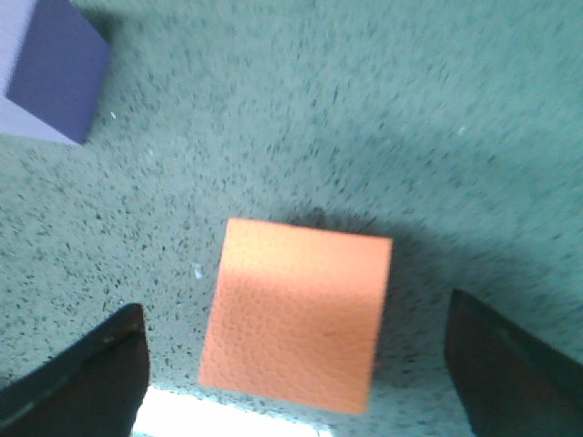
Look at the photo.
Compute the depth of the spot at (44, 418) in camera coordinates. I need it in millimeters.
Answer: I'd estimate 70 mm.
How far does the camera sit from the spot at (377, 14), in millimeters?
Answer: I'd say 242 mm.
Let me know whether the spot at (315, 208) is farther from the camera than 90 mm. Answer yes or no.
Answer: yes
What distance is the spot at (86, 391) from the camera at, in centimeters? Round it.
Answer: The depth is 8 cm.
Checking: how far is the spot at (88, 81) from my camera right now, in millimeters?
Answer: That's 238 mm.
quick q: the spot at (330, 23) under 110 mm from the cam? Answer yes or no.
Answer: no
